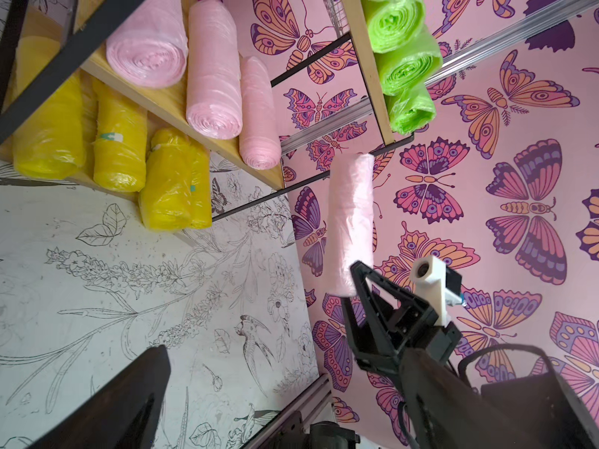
Does the yellow roll at (120, 144) appear on the right-hand side relative to the gripper? (Y/N) N
Lateral offset, tool tip to the thinner green roll at (412, 111)? right by 0.154 m
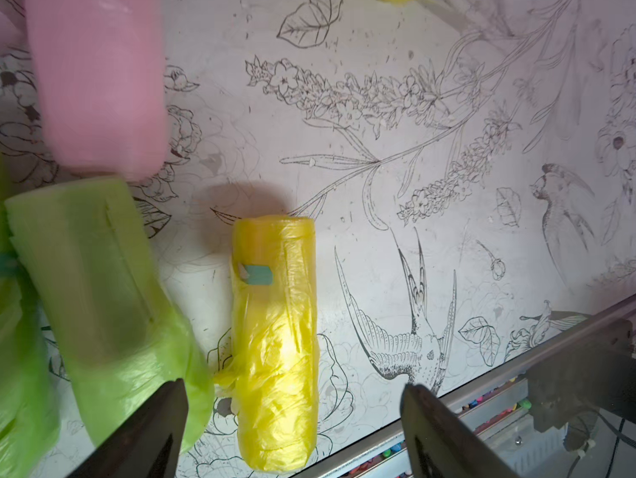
Does the teal sticker at (260, 275) appear on the right-hand side relative to the gripper? (Y/N) N
Lateral offset, tool tip to the pink roll at (93, 28)? left by 0.087 m
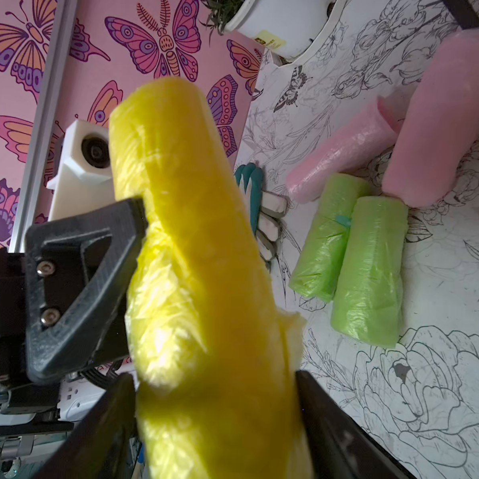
Does the pink roll at (451, 100) appear on the right-hand side relative to the gripper? (Y/N) Y
Lateral offset, tool tip to the green roll at (315, 272)? right by 0.120 m
